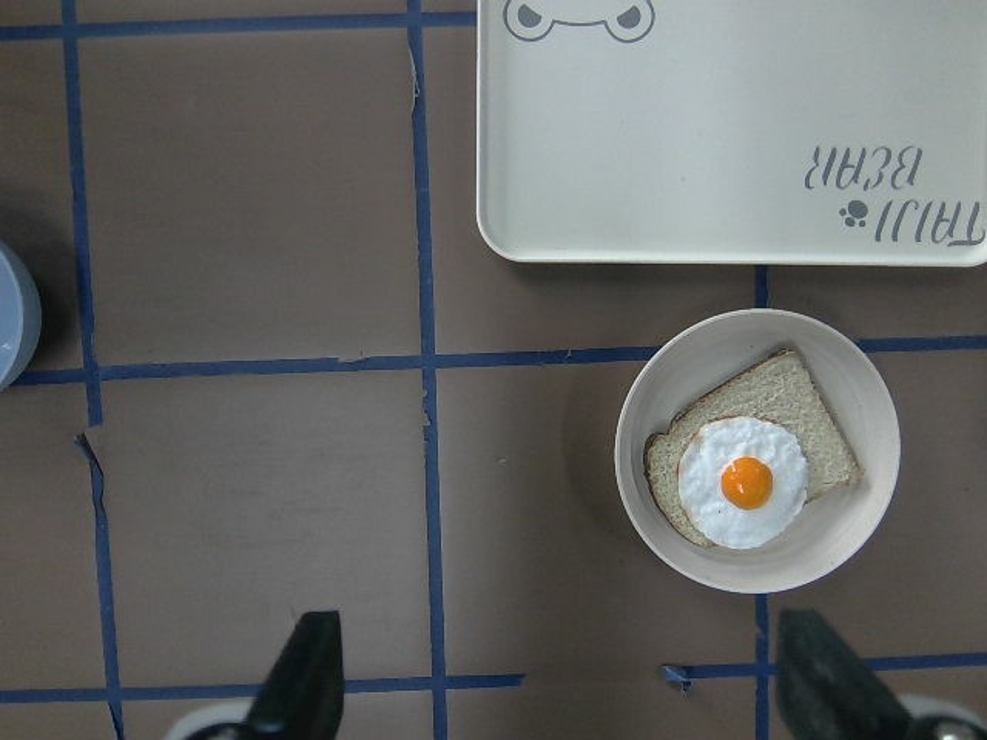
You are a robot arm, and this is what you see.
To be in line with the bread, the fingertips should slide 7 inches right.
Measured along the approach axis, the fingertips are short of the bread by 13 inches.
